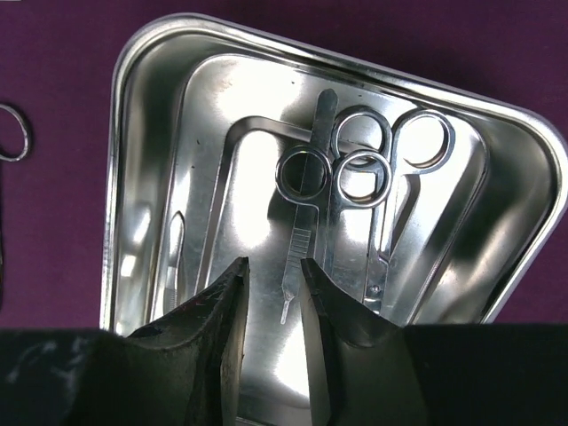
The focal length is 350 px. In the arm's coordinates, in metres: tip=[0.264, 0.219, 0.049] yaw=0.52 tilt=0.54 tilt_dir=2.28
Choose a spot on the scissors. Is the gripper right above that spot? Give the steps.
Scissors: at (11, 110)
Spot straight below the gripper: (283, 233)
Gap right in the picture ≈ -0.135 m
Gap up in the picture ≈ 0.061 m
Picture right, in the arm's axes = (cos(yaw), sin(yaw)) = (cos(0.52), sin(0.52)) = (0.868, 0.497)
Picture up, in the arm's axes = (-sin(yaw), cos(yaw)) = (-0.497, 0.868)
Move = gap right × picture right + gap up × picture up = -0.135 × (0.868, 0.497) + 0.061 × (-0.497, 0.868) = (-0.147, -0.014) m
New position = tip + move = (0.264, 0.219) + (-0.147, -0.014) = (0.117, 0.205) m
Length of the move = √((-0.147)² + (-0.014)²) = 0.148 m
Lined up (within 0.02 m)? 0.148 ≥ 0.02, so no
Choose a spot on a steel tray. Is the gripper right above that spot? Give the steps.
Steel tray: at (214, 95)
Spot straight below the gripper: (283, 233)
Gap right in the picture ≈ -0.032 m
Gap up in the picture ≈ 0.068 m
Picture right, in the arm's axes = (cos(yaw), sin(yaw)) = (cos(0.52), sin(0.52)) = (0.868, 0.497)
Picture up, in the arm's axes = (-sin(yaw), cos(yaw)) = (-0.497, 0.868)
Move = gap right × picture right + gap up × picture up = -0.032 × (0.868, 0.497) + 0.068 × (-0.497, 0.868) = (-0.062, 0.043) m
New position = tip + move = (0.264, 0.219) + (-0.062, 0.043) = (0.202, 0.262) m
Length of the move = √((-0.062)² + 0.043²) = 0.075 m
Lined up (within 0.02 m)? 0.075 ≥ 0.02, so no
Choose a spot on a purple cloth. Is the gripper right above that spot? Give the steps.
Purple cloth: at (501, 49)
Spot straight below the gripper: (283, 233)
Gap right in the picture ≈ 0.088 m
Gap up in the picture ≈ 0.087 m
Picture right, in the arm's axes = (cos(yaw), sin(yaw)) = (cos(0.52), sin(0.52)) = (0.868, 0.497)
Picture up, in the arm's axes = (-sin(yaw), cos(yaw)) = (-0.497, 0.868)
Move = gap right × picture right + gap up × picture up = 0.088 × (0.868, 0.497) + 0.087 × (-0.497, 0.868) = (0.033, 0.119) m
New position = tip + move = (0.264, 0.219) + (0.033, 0.119) = (0.297, 0.338) m
Length of the move = √(0.033² + 0.119²) = 0.123 m
Lined up (within 0.02 m)? 0.123 ≥ 0.02, so no
